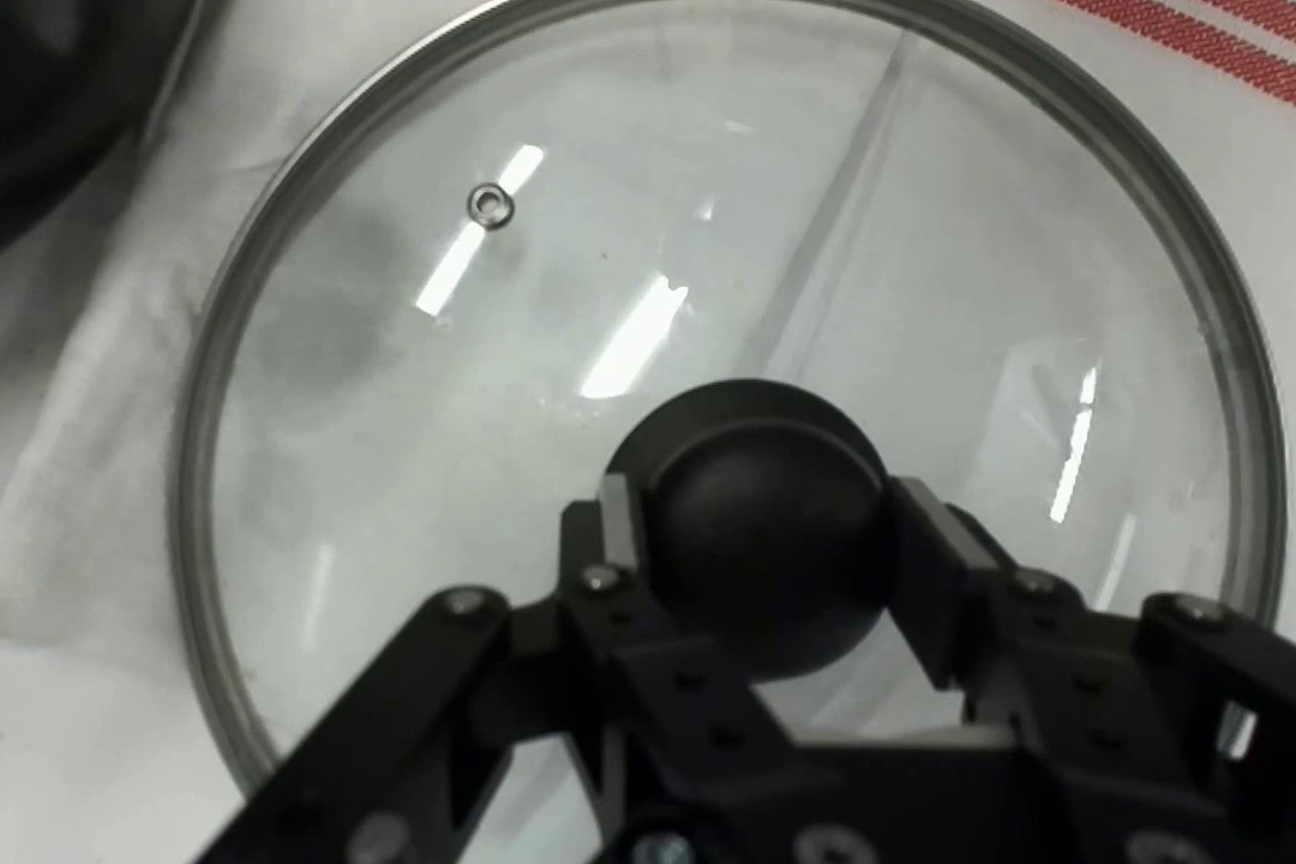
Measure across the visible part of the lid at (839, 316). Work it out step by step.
Real span ≈ 22.9 cm
Edges: (179, 426), (1227, 252)
Span in pixels = √((1227 - 179)² + (426 - 252)²) = 1062 px
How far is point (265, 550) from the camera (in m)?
0.21
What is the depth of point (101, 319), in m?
0.21
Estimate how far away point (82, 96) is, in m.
0.19
